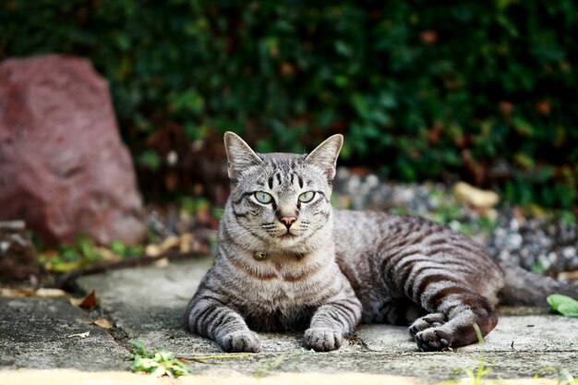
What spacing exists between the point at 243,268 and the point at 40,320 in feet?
3.83

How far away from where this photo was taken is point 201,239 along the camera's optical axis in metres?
7.14

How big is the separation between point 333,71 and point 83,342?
4552 millimetres

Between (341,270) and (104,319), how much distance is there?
139 centimetres

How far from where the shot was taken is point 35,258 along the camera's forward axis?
589cm

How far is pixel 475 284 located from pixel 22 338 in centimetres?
242

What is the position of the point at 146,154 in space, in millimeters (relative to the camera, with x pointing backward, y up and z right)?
(-7535, 362, -1364)

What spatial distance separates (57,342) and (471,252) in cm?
238

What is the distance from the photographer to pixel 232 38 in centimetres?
787

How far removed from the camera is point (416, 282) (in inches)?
171

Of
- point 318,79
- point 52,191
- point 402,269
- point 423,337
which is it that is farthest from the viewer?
point 318,79

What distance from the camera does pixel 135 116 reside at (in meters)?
7.67

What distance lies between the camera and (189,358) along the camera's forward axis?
354 centimetres

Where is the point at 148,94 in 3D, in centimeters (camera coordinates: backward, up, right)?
(-770, 96, -138)

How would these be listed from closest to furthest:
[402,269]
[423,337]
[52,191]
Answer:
[423,337] < [402,269] < [52,191]

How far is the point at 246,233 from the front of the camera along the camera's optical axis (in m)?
4.15

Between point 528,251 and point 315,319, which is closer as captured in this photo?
point 315,319

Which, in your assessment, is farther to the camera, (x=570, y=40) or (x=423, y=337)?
(x=570, y=40)

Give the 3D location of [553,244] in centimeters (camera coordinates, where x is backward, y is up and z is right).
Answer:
(-689, -45, 231)

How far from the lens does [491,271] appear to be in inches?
183

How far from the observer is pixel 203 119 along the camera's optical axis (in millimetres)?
7742

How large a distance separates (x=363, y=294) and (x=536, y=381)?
1.64 meters
